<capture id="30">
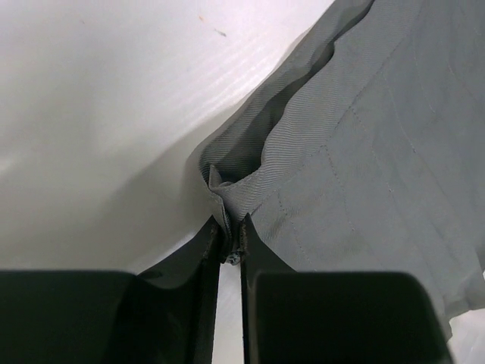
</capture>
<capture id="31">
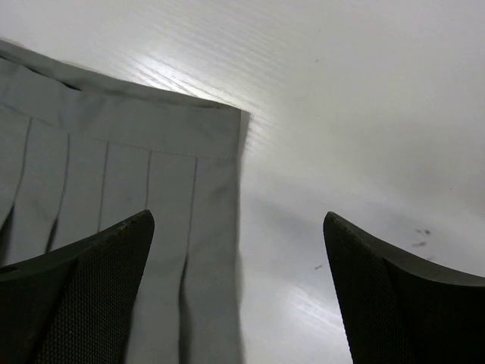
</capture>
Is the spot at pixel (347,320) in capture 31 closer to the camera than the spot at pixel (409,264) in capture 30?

yes

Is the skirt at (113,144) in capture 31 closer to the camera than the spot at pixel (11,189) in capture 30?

no

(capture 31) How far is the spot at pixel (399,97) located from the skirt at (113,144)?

roughly 24.0 cm

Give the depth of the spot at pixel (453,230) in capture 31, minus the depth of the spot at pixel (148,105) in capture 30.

9.8 cm

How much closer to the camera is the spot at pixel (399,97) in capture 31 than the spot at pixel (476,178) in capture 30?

6.6 cm

